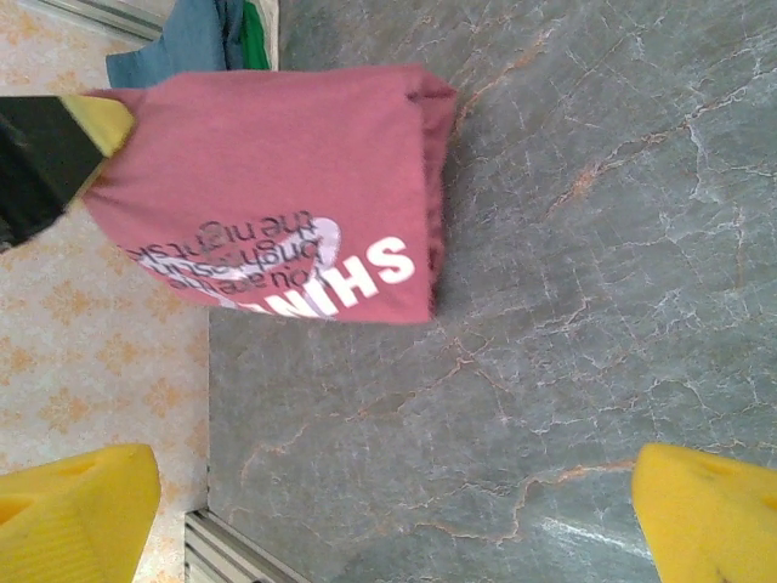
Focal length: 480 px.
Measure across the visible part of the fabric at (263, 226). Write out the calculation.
Actual span ≈ 16.3 cm
Edges: (257, 311), (275, 73)
Span in the image = √((275 - 257)² + (311 - 73)²) = 239 px
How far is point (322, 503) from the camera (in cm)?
47.4
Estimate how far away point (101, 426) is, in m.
0.645
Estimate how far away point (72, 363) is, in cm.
62.5
